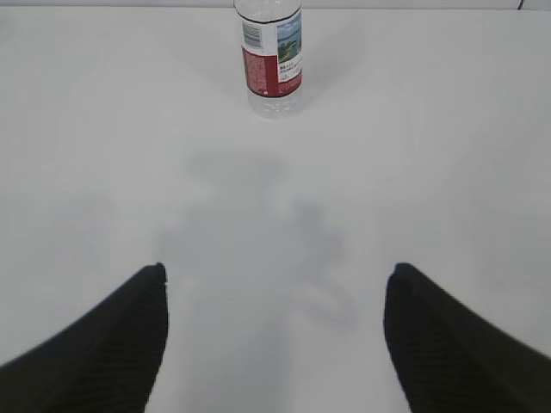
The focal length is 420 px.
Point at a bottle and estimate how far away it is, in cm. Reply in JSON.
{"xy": [270, 21], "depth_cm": 38.1}
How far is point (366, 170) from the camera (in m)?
0.431
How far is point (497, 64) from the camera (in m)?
0.512
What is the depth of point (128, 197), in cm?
42.5
